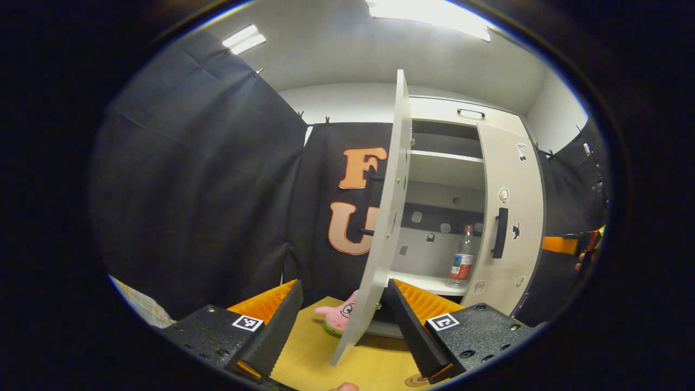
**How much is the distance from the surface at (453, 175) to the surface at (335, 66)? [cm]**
About 202.5 cm.

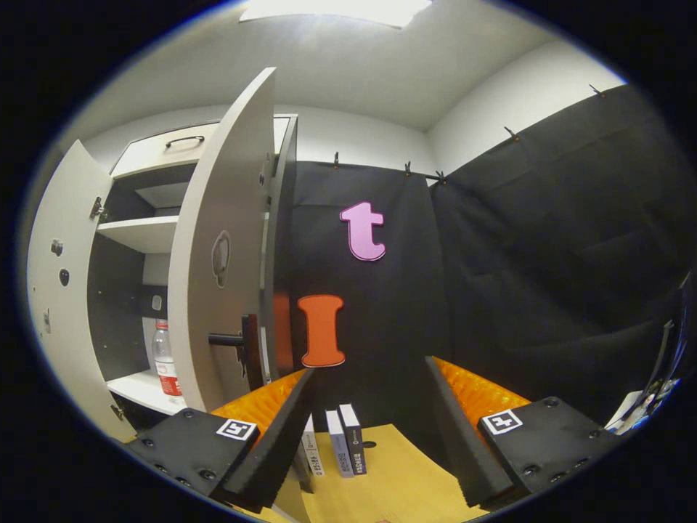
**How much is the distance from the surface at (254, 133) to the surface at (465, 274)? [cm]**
About 86.8 cm.

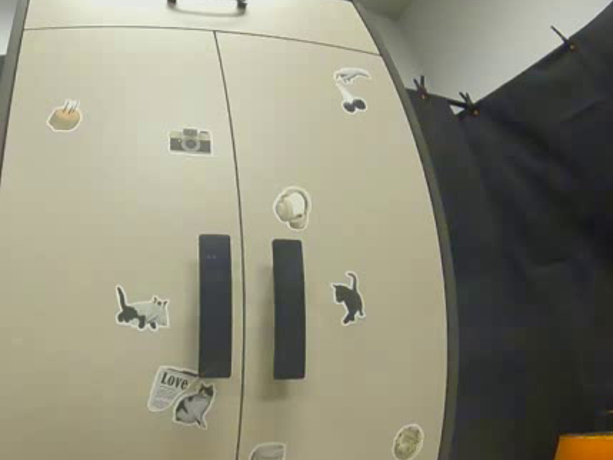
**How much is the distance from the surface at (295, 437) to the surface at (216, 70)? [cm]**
About 47.2 cm.

